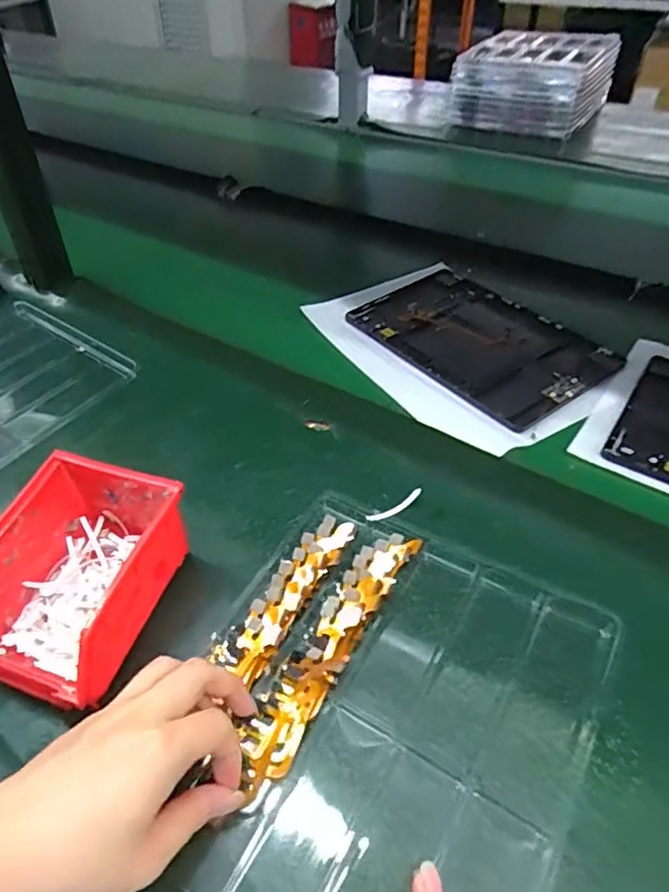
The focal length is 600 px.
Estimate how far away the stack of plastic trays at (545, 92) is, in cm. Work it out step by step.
Edge pixels: (449, 82), (609, 88)
Actual span ≈ 31.0 cm
Apparent span = √((609 - 449)² + (88 - 82)²) = 160 px
Distance from the camera = focal length × actual span / apparent span = 600 × 31.0 / 160 = 116.2 cm
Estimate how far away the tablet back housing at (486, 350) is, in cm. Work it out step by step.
Edge pixels: (347, 314), (623, 361)
Actual span ≈ 28.6 cm
Apparent span = √((623 - 347)² + (361 - 314)²) = 280 px
Distance from the camera = focal length × actual span / apparent span = 600 × 28.6 / 280 = 61.3 cm
